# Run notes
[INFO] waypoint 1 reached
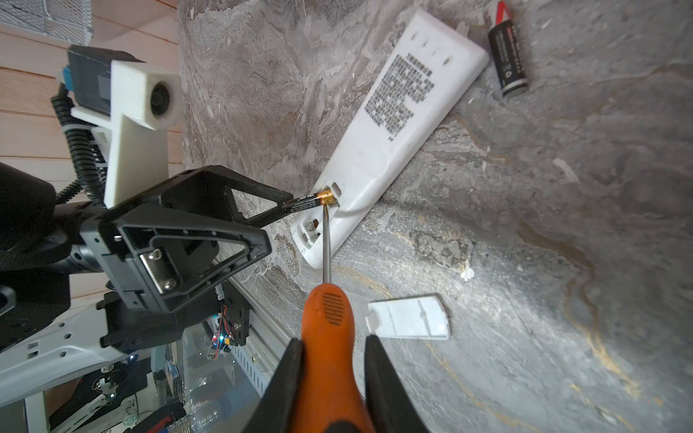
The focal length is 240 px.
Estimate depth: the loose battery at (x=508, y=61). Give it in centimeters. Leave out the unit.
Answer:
11.4
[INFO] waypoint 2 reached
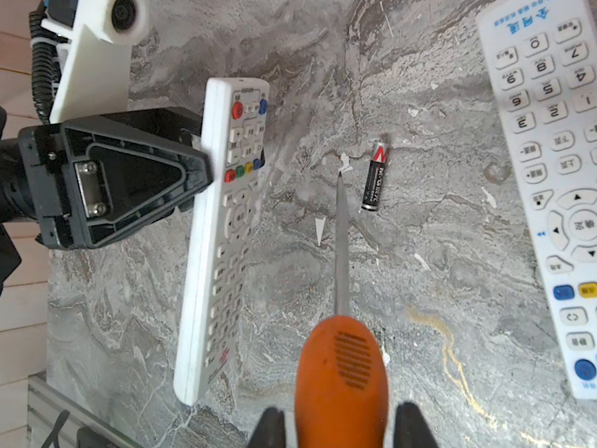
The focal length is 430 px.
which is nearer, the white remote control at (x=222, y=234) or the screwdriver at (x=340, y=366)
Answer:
screwdriver
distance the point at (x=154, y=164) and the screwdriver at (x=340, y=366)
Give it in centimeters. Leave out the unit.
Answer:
17.3
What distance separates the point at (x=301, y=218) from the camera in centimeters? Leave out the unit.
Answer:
32.9
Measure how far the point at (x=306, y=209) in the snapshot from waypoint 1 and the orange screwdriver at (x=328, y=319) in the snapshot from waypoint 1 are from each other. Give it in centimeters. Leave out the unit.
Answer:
12.5
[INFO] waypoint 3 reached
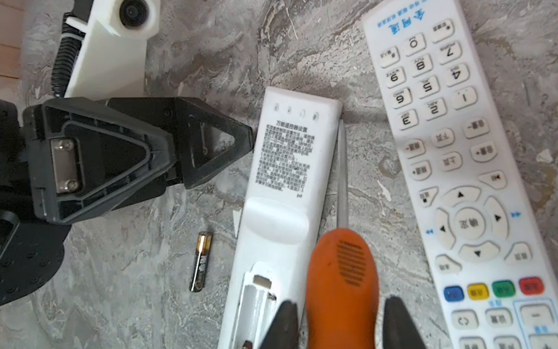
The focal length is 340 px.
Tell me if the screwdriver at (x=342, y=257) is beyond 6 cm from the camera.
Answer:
yes
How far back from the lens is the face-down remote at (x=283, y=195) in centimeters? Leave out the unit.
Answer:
20.9
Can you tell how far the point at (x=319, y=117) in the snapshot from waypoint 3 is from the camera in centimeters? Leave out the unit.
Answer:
19.4
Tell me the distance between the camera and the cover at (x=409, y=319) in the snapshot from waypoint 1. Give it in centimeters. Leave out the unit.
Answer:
16.8
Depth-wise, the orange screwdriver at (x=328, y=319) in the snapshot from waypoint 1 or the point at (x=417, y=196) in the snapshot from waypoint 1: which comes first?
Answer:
orange screwdriver at (x=328, y=319) in the snapshot from waypoint 1
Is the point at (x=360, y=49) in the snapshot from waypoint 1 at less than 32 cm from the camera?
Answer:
yes
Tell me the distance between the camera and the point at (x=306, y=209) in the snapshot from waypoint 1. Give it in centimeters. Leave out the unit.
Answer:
21.2
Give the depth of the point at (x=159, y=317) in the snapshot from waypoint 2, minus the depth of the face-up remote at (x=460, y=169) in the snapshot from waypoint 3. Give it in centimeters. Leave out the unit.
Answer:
33.2
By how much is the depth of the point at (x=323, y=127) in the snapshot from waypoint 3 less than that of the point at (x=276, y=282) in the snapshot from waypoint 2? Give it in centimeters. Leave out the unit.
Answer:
15.6
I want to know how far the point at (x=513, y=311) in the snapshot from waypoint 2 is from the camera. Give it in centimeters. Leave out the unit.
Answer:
22.4
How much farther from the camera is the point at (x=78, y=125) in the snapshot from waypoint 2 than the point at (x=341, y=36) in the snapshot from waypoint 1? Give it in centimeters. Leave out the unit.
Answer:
3.2
